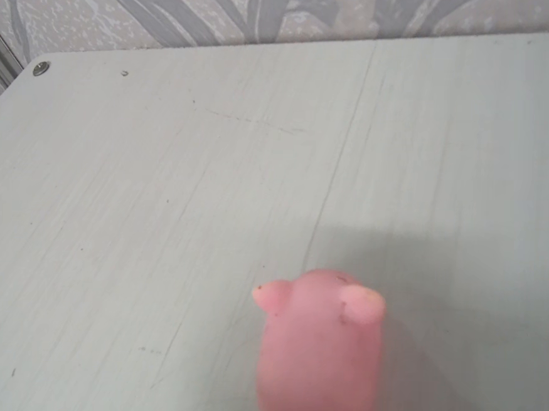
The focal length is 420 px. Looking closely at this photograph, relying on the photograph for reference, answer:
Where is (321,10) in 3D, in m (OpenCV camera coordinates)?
(0.040, -0.171, 0.414)

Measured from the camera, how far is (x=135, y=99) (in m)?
0.228

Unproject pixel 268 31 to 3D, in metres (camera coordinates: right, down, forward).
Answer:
(-0.011, -0.169, 0.449)

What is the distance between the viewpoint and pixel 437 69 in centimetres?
18.9

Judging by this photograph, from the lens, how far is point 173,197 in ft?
0.583

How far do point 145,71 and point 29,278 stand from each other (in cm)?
13.0

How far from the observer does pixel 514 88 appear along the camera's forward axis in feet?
0.568

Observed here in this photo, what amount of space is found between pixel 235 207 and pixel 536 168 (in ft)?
0.332

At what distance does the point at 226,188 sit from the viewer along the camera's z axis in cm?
17.4

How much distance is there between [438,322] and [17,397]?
0.458 feet

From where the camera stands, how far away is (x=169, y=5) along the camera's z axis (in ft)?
1.520

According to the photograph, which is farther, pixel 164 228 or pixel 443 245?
pixel 164 228

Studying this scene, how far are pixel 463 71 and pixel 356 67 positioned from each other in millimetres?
43

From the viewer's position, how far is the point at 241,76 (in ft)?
0.715

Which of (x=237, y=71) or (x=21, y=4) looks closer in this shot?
(x=237, y=71)

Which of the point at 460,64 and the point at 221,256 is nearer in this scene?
the point at 221,256

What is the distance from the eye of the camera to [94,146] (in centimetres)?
21.2
